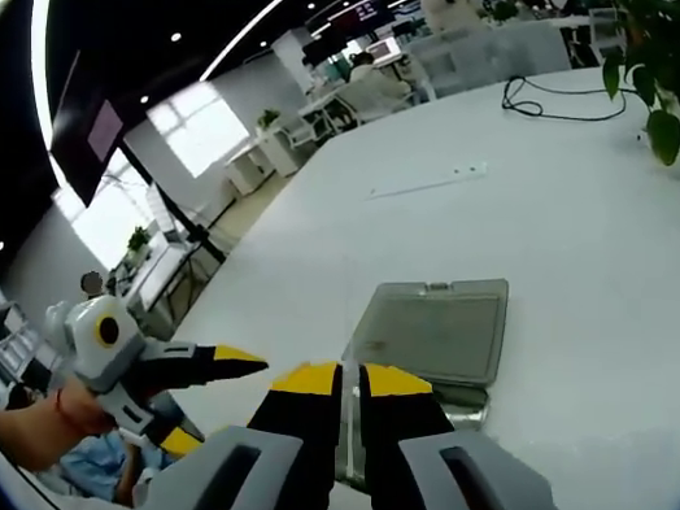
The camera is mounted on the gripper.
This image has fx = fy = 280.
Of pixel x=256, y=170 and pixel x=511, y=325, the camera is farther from pixel x=256, y=170.
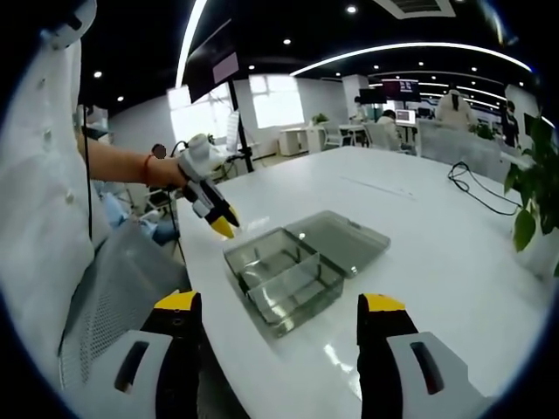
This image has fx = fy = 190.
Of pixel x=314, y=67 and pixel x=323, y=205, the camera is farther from pixel x=314, y=67.
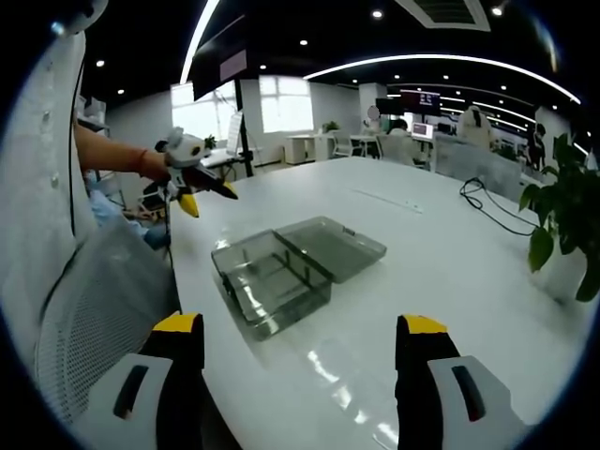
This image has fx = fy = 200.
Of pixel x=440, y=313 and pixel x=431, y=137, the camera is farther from pixel x=431, y=137.
